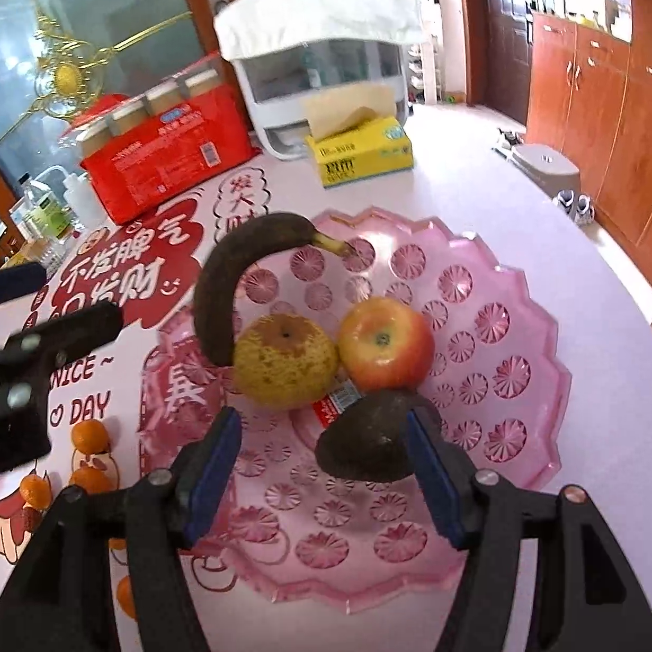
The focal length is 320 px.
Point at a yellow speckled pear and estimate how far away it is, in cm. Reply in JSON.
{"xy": [287, 361], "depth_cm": 19.8}
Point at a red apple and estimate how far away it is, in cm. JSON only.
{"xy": [385, 345], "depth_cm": 20.2}
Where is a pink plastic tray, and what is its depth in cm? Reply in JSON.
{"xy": [480, 324], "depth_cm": 21.5}
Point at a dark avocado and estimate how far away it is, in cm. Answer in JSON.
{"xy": [364, 435], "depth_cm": 17.5}
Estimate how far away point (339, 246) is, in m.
0.256
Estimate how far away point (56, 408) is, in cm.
29.2
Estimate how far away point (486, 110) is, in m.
2.183
